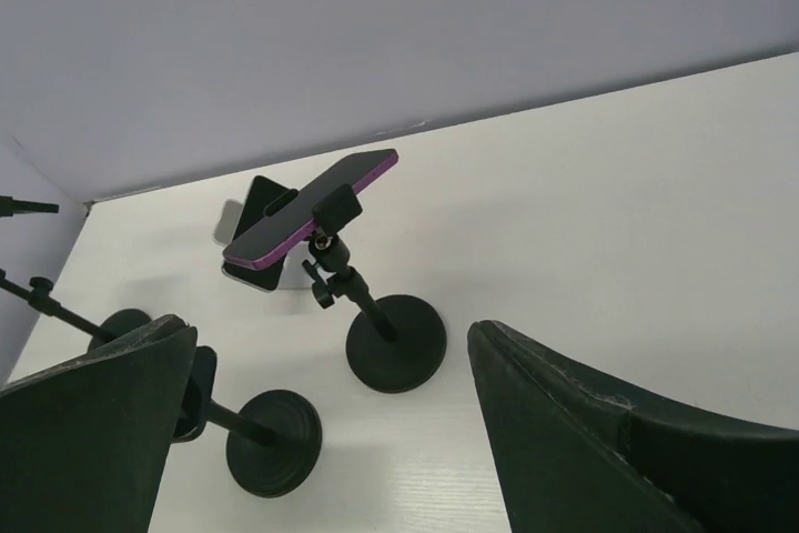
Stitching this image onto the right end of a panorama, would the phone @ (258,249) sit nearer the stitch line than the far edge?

yes

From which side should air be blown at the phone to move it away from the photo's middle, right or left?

right

